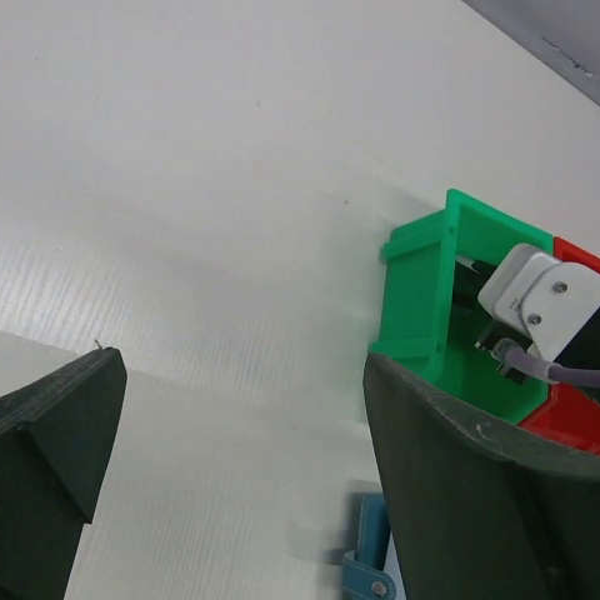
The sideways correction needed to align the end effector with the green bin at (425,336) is 12.5 cm right.
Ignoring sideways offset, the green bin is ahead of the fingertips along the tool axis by 12.5 cm.
